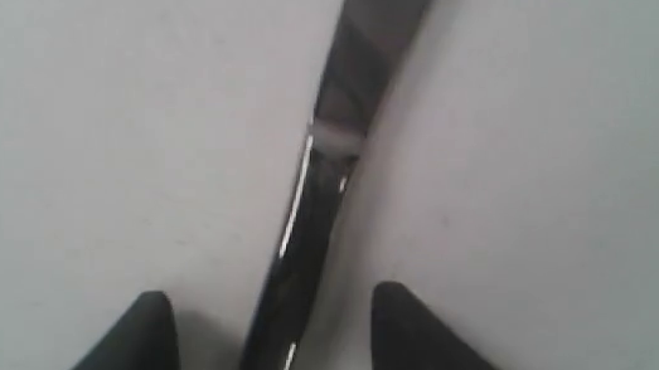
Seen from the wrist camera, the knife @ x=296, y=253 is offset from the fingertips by 0.007 m to the right.
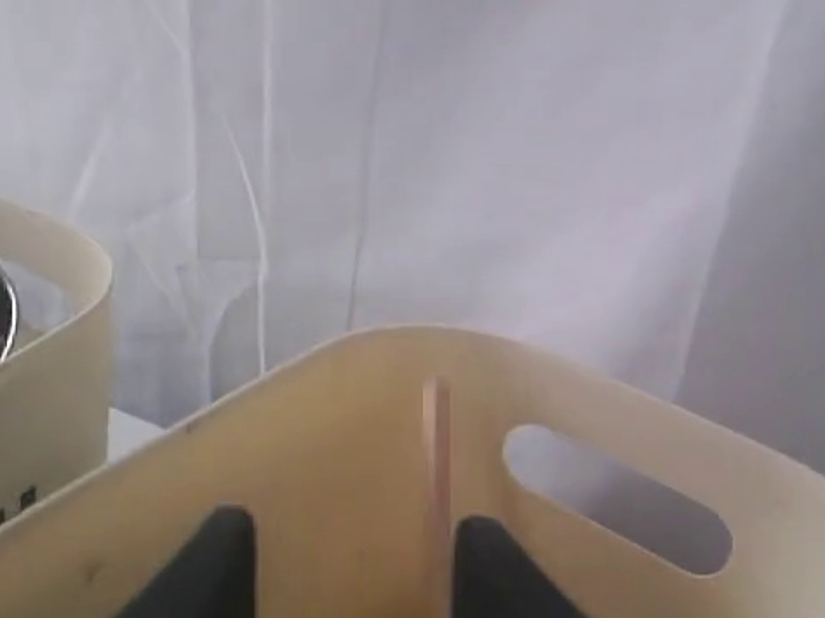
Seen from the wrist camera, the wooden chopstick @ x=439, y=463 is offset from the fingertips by 0.033 m to the right.
